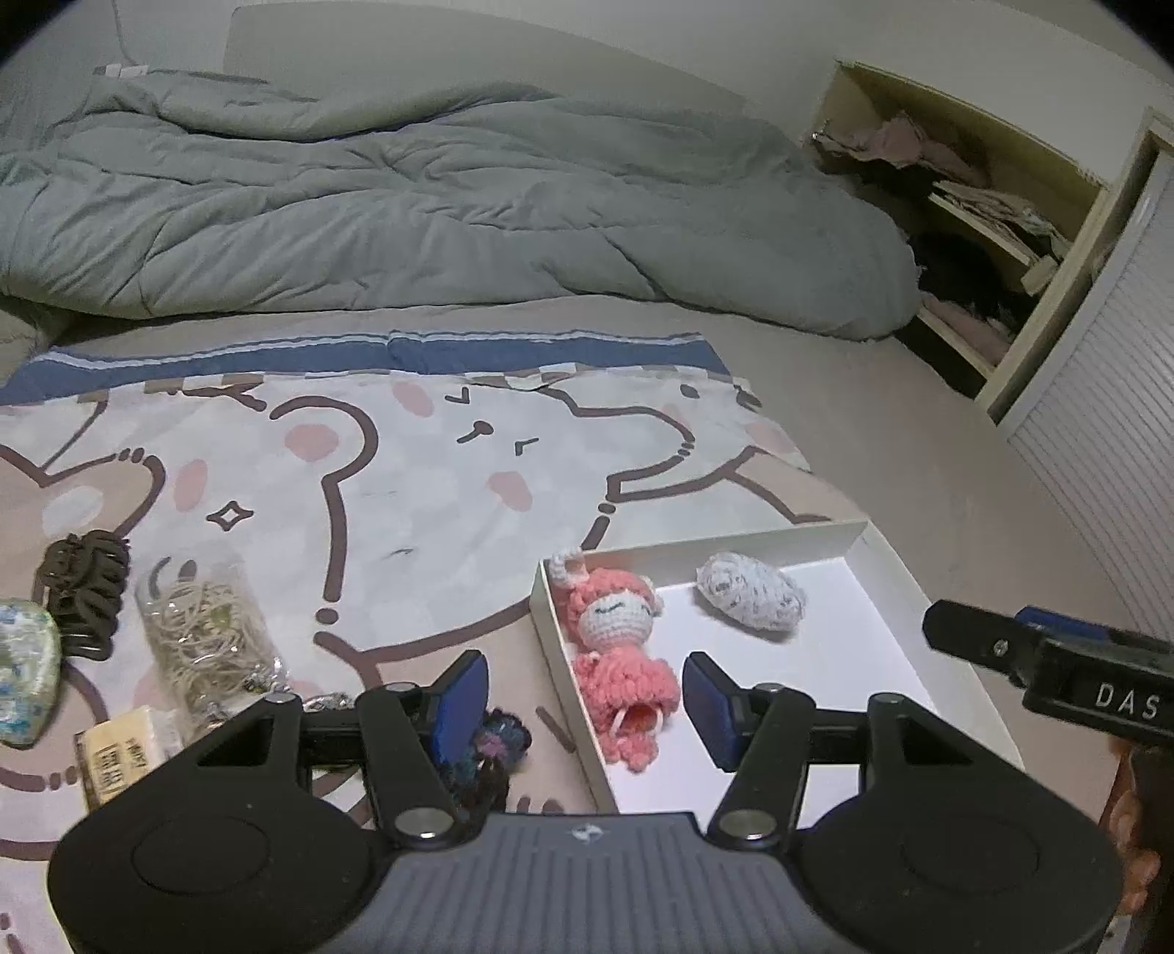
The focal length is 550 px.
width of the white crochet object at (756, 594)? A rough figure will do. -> 5 cm
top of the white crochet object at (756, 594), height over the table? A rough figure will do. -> 5 cm
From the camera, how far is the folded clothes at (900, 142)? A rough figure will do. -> 91 cm
